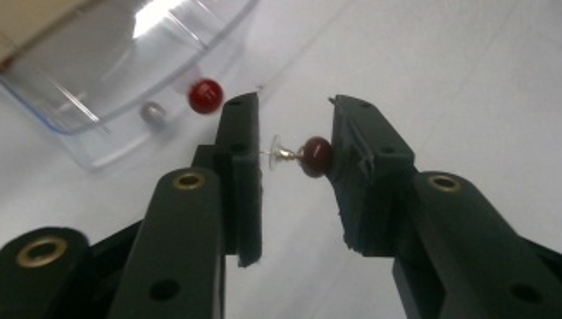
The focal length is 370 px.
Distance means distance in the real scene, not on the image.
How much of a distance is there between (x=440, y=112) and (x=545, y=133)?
0.06 metres

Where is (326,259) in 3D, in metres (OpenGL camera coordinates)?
(0.021, -0.047, -0.174)

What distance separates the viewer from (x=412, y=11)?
0.26 m

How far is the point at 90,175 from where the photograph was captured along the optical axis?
0.18 metres

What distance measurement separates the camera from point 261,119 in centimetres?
20.5

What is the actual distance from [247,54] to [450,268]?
0.19 meters

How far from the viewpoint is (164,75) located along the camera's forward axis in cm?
21.2

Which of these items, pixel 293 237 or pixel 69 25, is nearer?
pixel 293 237

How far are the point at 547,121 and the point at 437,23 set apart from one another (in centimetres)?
9.2

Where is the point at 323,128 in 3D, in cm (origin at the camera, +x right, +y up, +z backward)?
(2.3, 1.7, -20.6)

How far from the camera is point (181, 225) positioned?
6.6 centimetres

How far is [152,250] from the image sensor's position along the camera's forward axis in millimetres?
60

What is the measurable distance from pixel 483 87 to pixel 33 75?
26.5 cm

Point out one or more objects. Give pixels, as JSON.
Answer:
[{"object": "pin", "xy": [311, 156]}]

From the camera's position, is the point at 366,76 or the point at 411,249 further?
the point at 366,76

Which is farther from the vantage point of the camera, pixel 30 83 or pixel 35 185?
pixel 30 83

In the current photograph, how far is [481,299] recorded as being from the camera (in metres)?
0.05

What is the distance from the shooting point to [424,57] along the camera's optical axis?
239mm
